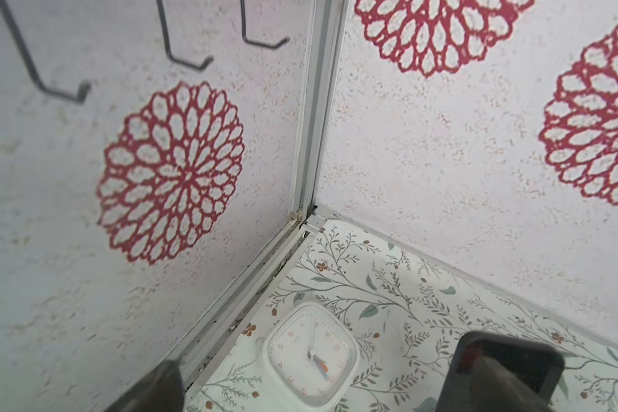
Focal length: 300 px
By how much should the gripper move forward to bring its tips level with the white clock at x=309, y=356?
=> 14.7 cm
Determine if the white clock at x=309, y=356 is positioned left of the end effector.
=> yes
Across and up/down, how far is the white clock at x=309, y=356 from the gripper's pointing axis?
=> 2.6 cm to the left; 18.1 cm down
